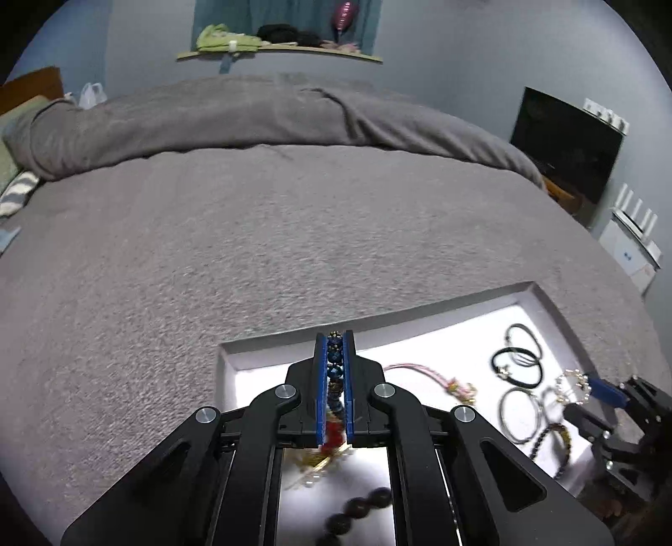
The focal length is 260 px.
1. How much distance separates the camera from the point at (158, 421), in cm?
12.4 centimeters from the camera.
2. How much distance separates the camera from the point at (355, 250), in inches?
About 10.6 inches from the camera.
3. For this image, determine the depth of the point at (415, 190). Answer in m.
Maybe 0.400 meters.
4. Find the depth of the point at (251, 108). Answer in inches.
18.2 inches or so.
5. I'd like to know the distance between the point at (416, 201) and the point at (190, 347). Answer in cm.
They're about 34.9 centimeters apart.
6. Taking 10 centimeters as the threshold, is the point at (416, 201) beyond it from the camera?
Yes.
